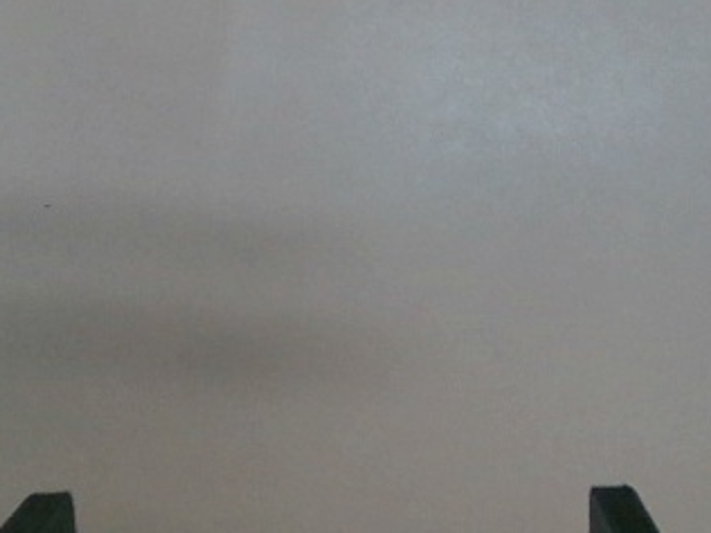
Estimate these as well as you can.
1. How far is the spot at (x=613, y=203) away from the spot at (x=192, y=217) in centimetres?
29.3 centimeters.
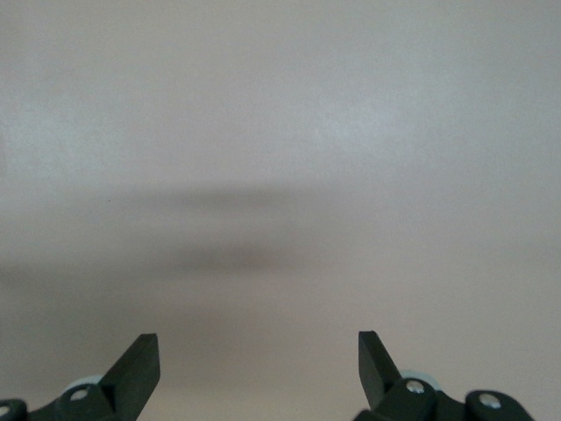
2. How far is the spot at (x=135, y=271) away from the spot at (x=259, y=338) in centimetres?
21.6 centimeters.
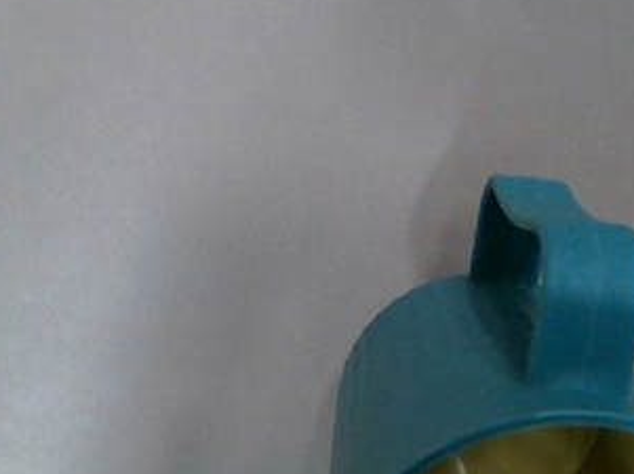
3. How far is the spot at (x=43, y=7) away from the spot at (x=538, y=359) in centimetres?
19.1 centimeters.
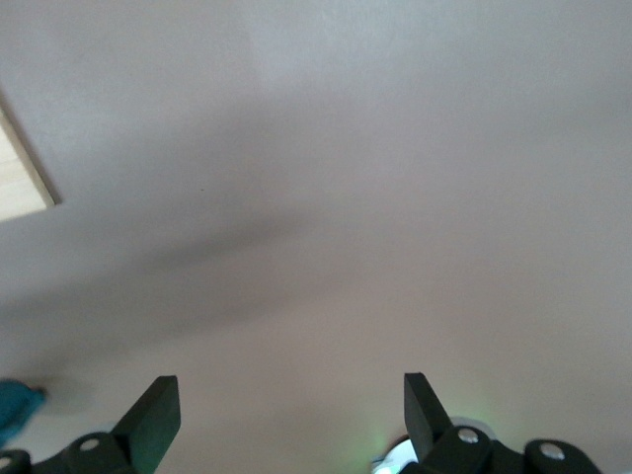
4. How far is the spot at (x=484, y=171) away from the spot at (x=262, y=280) in centimetres?
32.5 centimeters.
